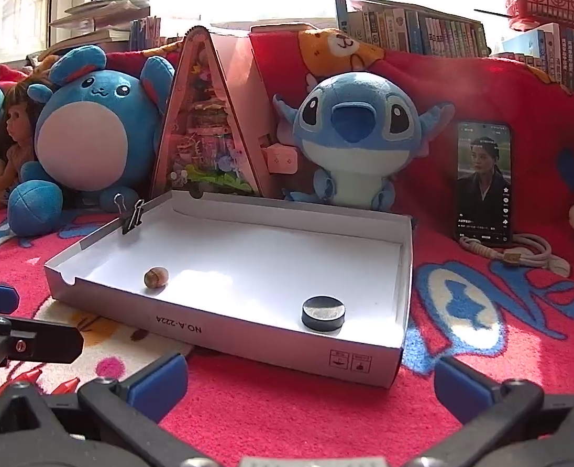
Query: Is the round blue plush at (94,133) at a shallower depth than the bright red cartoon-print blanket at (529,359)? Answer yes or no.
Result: no
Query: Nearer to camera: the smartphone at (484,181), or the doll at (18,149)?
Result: the smartphone
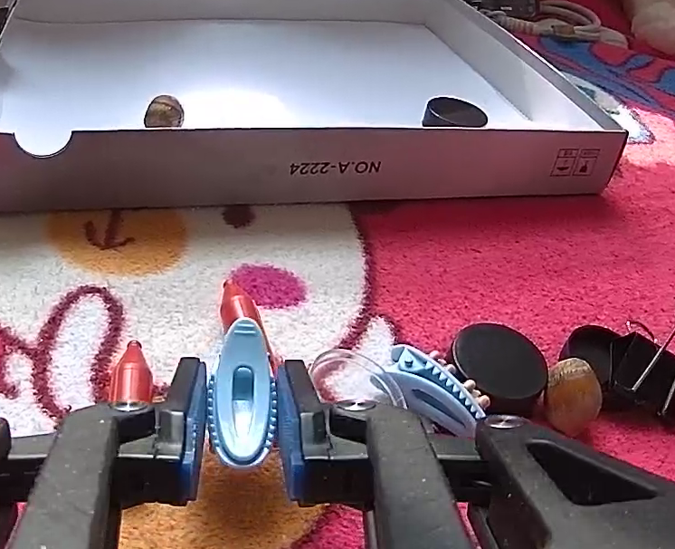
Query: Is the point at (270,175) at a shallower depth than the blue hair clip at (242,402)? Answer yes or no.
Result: no
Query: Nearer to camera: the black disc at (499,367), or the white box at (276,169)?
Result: the black disc
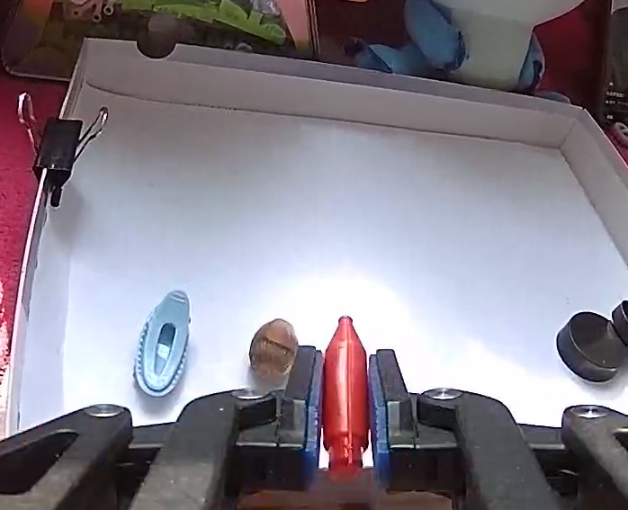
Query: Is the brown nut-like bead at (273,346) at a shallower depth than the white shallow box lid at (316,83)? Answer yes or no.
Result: yes
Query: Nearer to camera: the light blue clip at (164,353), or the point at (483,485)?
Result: the point at (483,485)
